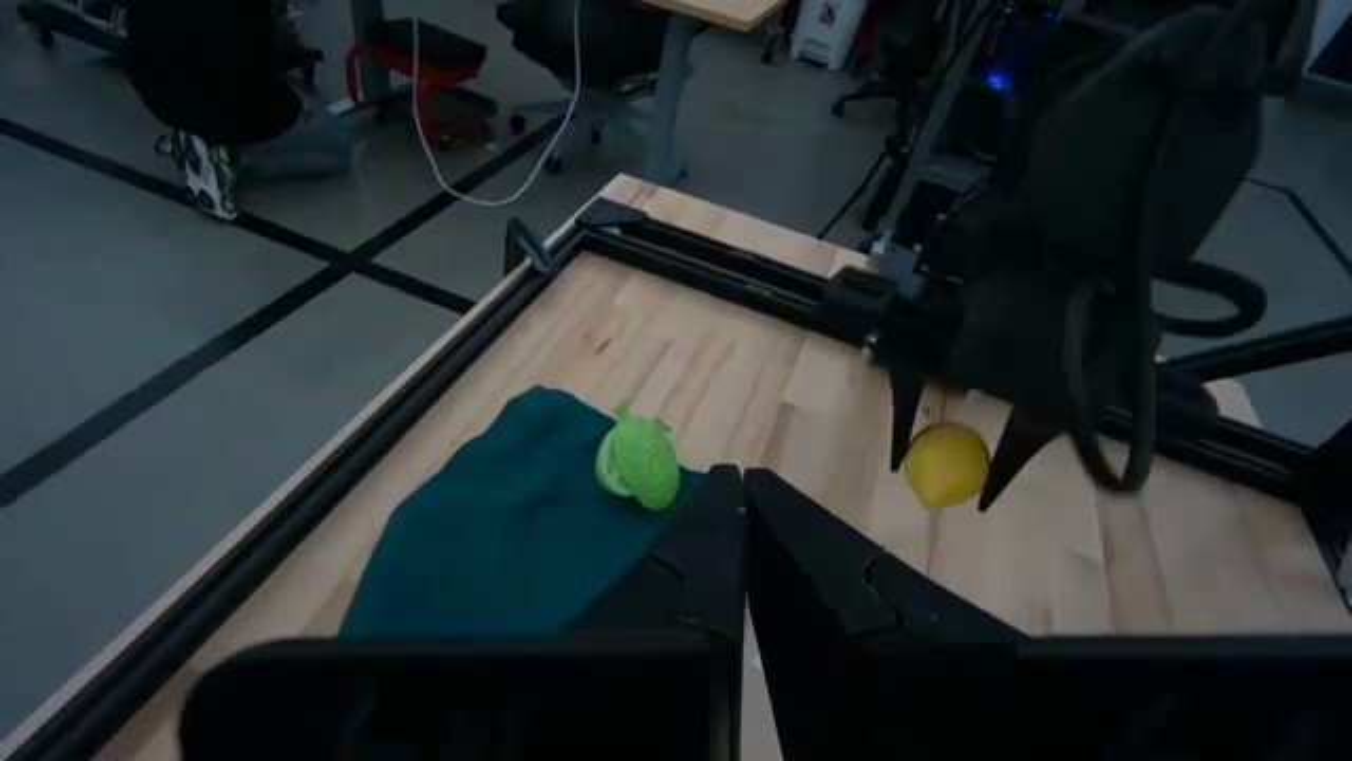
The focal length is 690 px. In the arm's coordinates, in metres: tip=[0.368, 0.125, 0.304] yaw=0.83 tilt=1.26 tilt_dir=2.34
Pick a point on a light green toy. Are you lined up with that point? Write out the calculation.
Light green toy: pixel (641, 459)
Going straight down, the gripper lands: below the picture
Offset right in the picture ≈ 0.007 m
Offset up in the picture ≈ 0.271 m
Picture right, in the arm's axes = (cos(yaw), sin(yaw)) = (cos(0.83), sin(0.83)) = (0.675, 0.738)
Picture up, in the arm's axes = (-sin(yaw), cos(yaw)) = (-0.738, 0.675)
Move = offset right * picture right + offset up * picture up = 0.007 * (0.675, 0.738) + 0.271 * (-0.738, 0.675) = (-0.195, 0.188) m
Goal = tip + move = (0.368, 0.125) + (-0.195, 0.188) = (0.173, 0.313) m
Distance to move = sqrt((-0.195)^2 + 0.188^2) = 0.271 m
Lined up (within 0.02 m)? 0.271 >= 0.02, so no
